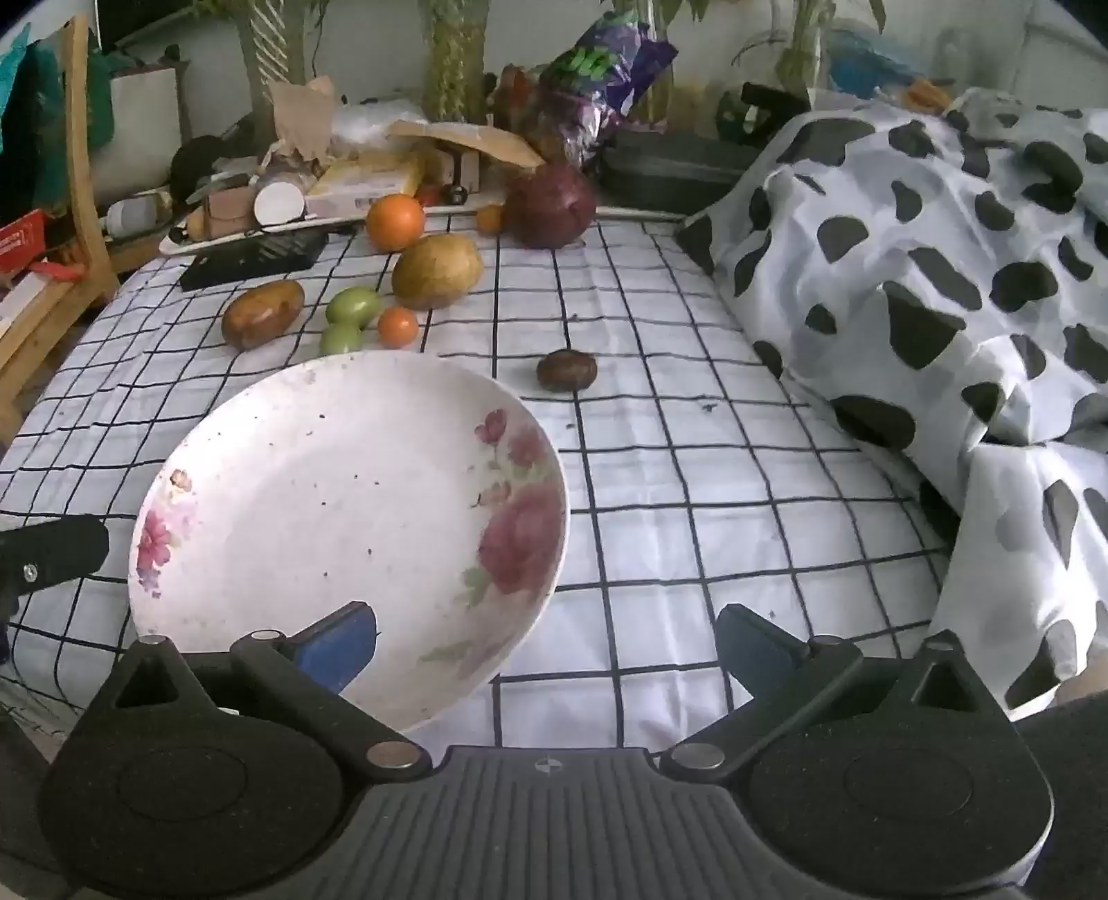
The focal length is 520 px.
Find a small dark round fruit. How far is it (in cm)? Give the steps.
Position in the image: (567, 370)
Endpoints: (537, 370), (597, 370)
Span in pixels = 597 − 537 = 60 px
Actual span ≈ 3.5 cm
Distance from the camera = focal length × actual span ÷ span in pixels = 520 × 3.5 ÷ 60 = 30.3 cm
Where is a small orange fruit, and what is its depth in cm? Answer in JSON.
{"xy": [394, 223], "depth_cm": 38.0}
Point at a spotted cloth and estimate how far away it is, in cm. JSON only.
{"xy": [917, 270], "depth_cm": 28.4}
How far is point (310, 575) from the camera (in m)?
0.210
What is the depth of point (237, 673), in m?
0.072
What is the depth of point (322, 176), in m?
0.464
